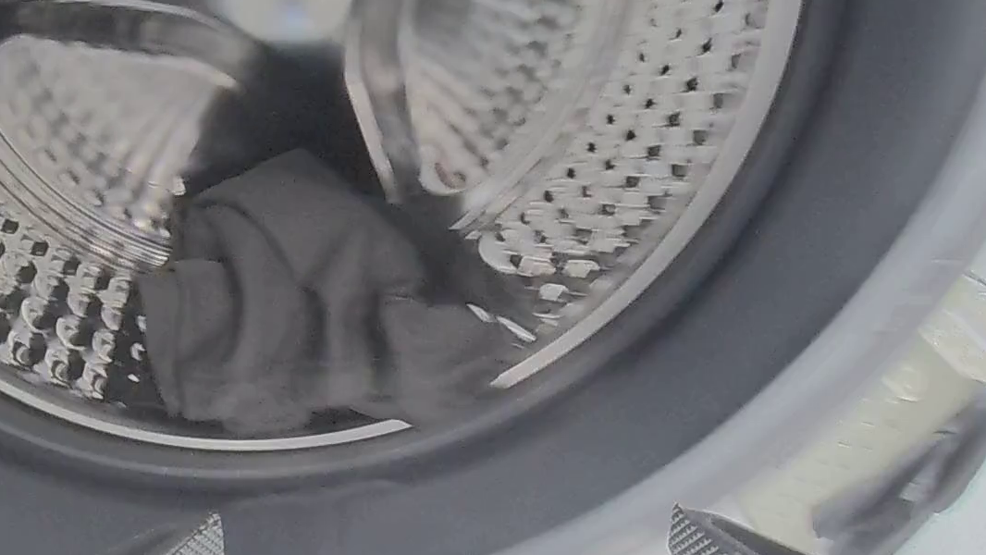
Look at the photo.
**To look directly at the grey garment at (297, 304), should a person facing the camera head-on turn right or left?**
right

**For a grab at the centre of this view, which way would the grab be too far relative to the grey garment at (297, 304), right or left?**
right

